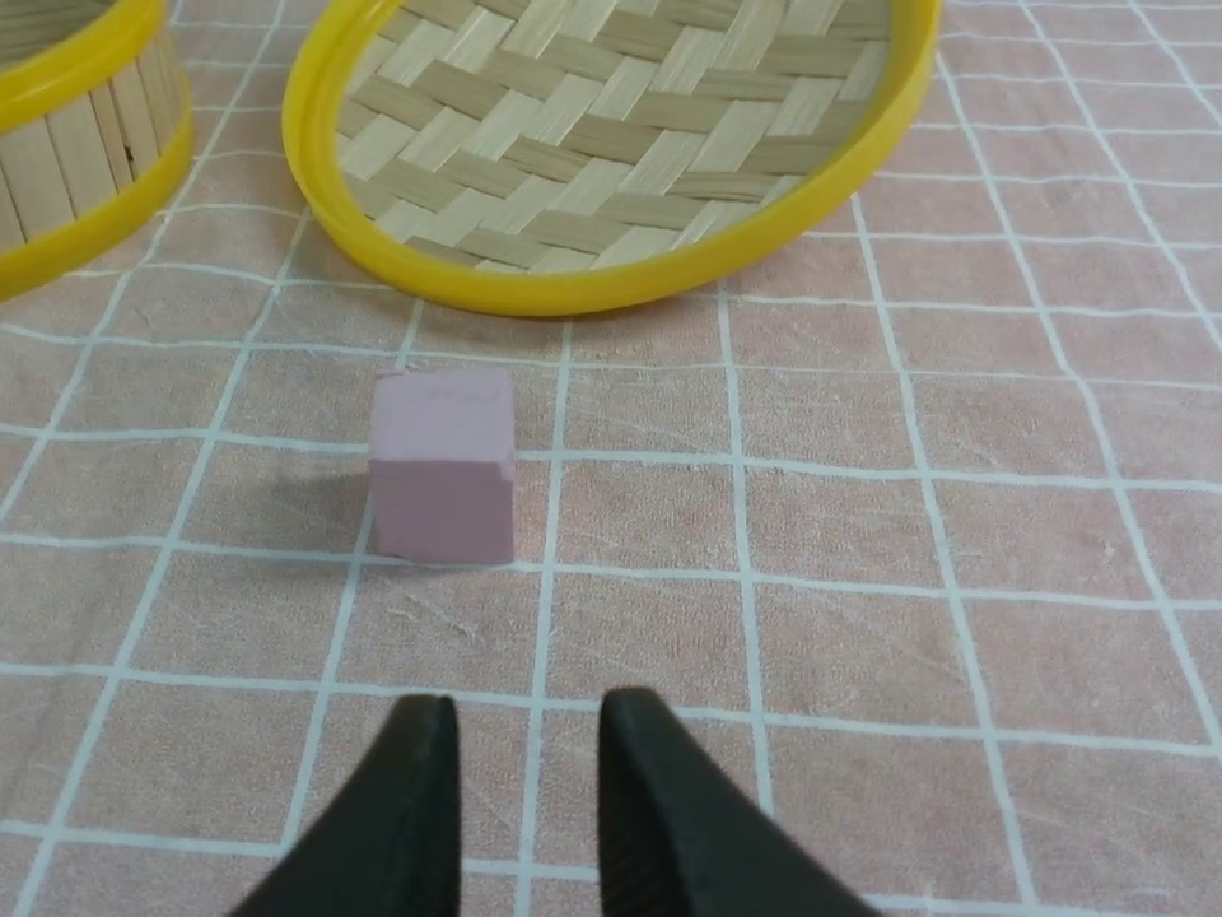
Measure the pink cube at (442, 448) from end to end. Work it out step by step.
True size ~ 4.8 cm
Opposite edges: (442, 371), (442, 563)
Size in pixels = 563 - 371 = 192 px
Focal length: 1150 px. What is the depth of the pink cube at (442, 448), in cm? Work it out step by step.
Distance = focal length * true size / size in pixels = 1150 * 4.8 / 192 = 28.8 cm
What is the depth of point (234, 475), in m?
0.31
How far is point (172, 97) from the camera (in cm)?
41.6
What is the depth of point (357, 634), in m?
0.27
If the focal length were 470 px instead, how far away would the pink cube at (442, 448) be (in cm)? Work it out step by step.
Distance = focal length * true size / size in pixels = 470 * 4.8 / 192 = 11.8 cm
